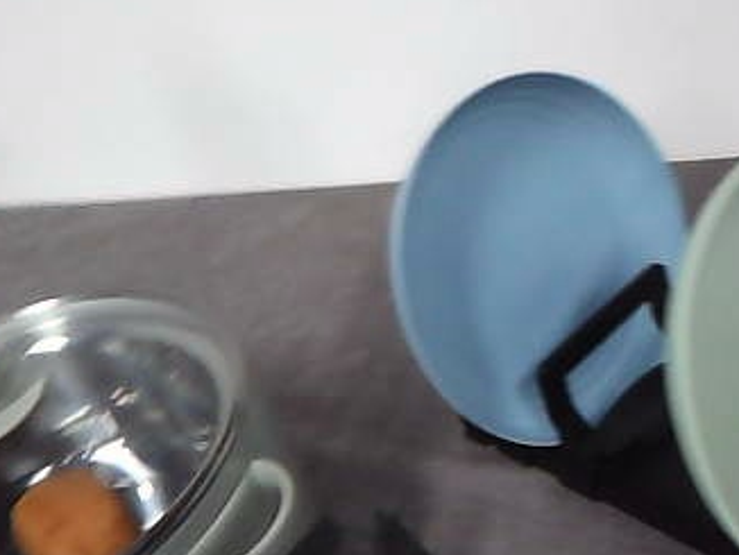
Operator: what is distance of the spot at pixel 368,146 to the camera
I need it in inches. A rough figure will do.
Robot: 35 inches.
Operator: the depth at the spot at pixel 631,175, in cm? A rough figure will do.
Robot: 59 centimetres.
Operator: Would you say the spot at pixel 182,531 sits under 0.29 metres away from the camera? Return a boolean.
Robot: False
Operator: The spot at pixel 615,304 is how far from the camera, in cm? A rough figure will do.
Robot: 55 centimetres.
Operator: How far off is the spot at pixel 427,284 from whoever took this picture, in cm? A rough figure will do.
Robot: 53 centimetres.
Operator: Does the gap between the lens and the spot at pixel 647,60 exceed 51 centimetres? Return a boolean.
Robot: True
